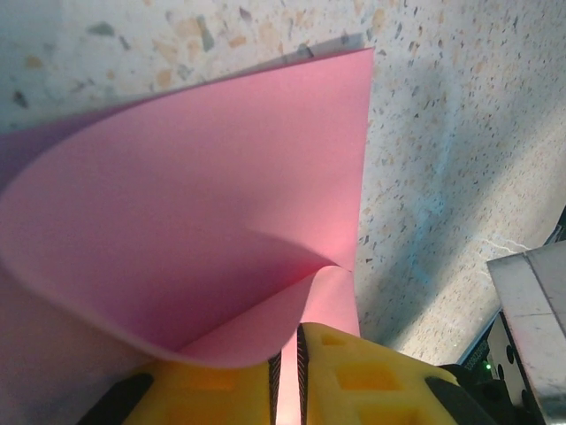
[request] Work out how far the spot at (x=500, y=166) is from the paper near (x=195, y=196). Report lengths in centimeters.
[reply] around 18.4 cm
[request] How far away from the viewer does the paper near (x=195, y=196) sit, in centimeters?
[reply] around 6.1 cm
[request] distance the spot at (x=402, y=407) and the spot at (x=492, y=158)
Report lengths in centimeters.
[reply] around 15.2 cm
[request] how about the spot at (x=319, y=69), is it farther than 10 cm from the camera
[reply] no
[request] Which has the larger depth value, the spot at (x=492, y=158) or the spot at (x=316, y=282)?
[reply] the spot at (x=492, y=158)
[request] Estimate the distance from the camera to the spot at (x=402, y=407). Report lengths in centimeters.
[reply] around 5.6 cm
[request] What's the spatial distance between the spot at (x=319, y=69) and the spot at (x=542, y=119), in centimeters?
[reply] around 21.0 cm
